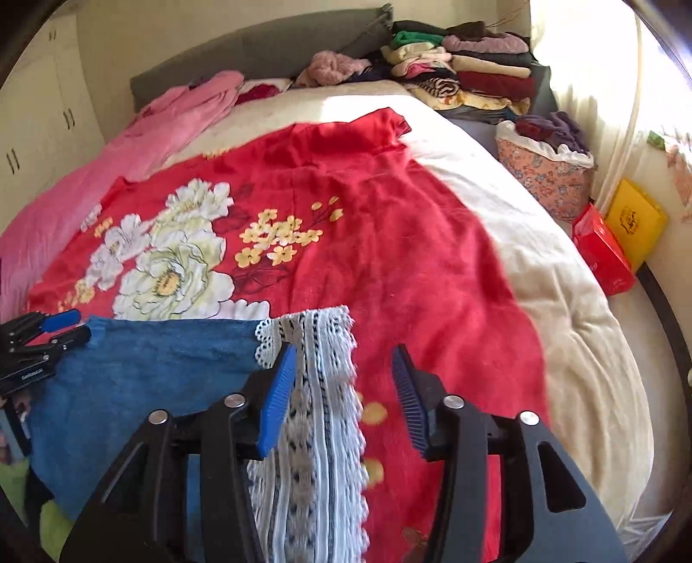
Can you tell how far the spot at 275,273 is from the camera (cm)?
23.4 centimetres

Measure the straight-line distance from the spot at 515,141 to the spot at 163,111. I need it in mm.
1715 millimetres

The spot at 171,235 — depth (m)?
0.299 metres

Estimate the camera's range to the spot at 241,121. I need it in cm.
82.0 centimetres

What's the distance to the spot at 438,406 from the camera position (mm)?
74 millimetres

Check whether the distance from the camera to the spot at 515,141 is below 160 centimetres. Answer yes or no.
Yes

